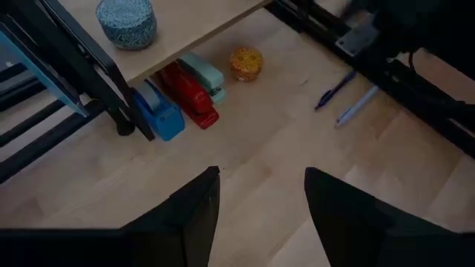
Prompt: If the left side of the image is trimmed away right up to the gripper, is the red stapler located at (188, 96) removed?
Response: yes

Prompt: In a selfie-style mirrored version of this photo, is the blue dispenser on the right side?
Response: yes

Prompt: From the camera's view, to sweep the blue dispenser away from the gripper, do you sweep to the left?
Response: yes

